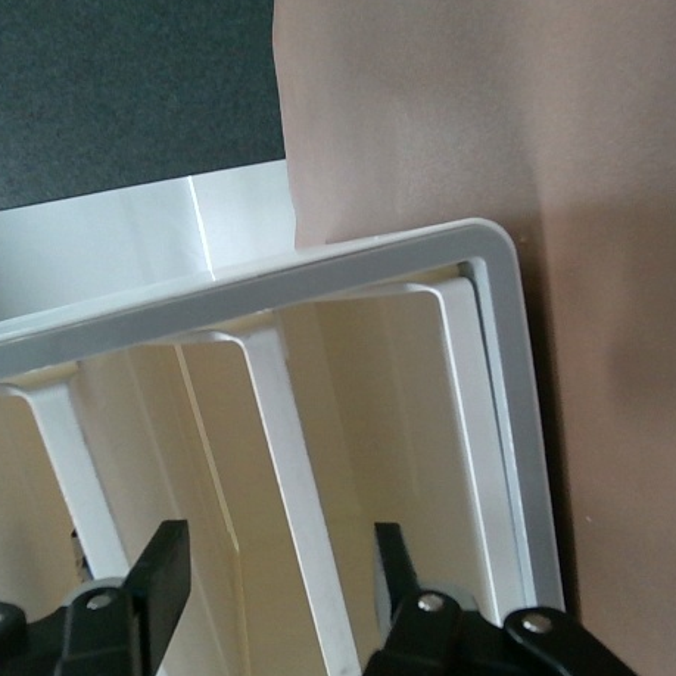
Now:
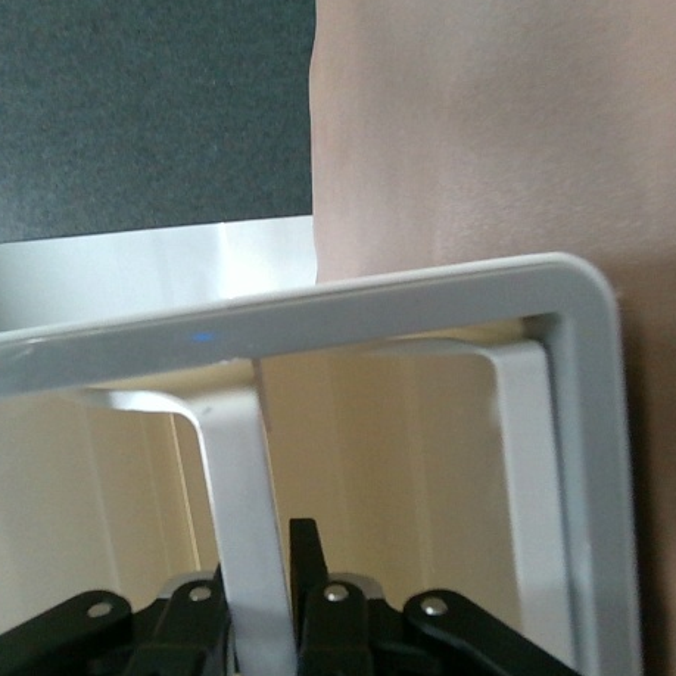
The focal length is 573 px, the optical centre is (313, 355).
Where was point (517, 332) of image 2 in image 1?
[453, 271]
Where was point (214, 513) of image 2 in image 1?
[259, 417]
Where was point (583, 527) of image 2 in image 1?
[506, 405]
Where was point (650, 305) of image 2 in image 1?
[540, 250]
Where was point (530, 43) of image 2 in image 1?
[454, 52]
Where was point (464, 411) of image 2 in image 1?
[423, 335]
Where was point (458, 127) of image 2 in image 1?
[407, 108]
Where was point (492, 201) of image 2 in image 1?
[437, 170]
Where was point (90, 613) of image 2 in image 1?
on the gripper
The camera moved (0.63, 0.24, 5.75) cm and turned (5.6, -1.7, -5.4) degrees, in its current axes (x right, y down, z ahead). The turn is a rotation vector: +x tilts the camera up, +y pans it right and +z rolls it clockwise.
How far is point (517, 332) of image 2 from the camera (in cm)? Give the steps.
Same point in image 1: (453, 271)
Lens distortion: small
Without the rotation = (453, 271) rotated by (-5.6, 1.7, 5.4) degrees = (475, 341)
Parallax in x = 475 - 517 = -42 px
Pixels from centre = 475 - 313 = 162 px
Depth = (focal length · move right - pixels from centre · move ahead) / parallax = (573 · 0.63 - 162 · 5.75) / (-42) = (360.99 - 931.5) / (-42) = -570.51 / (-42) = 13.6 cm
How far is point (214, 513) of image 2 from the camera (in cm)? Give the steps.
Same point in image 1: (259, 417)
Lens distortion: small
Without the rotation = (259, 417) rotated by (-5.6, 1.7, 5.4) degrees = (267, 469)
Parallax in x = 267 - 214 = 53 px
Pixels from centre = 267 - 313 = -46 px
Depth = (focal length · move right - pixels from centre · move ahead) / parallax = (573 · 0.63 - (-46) · 5.75) / 53 = (360.99 - (-264.5)) / 53 = 625.49 / 53 = 11.8 cm
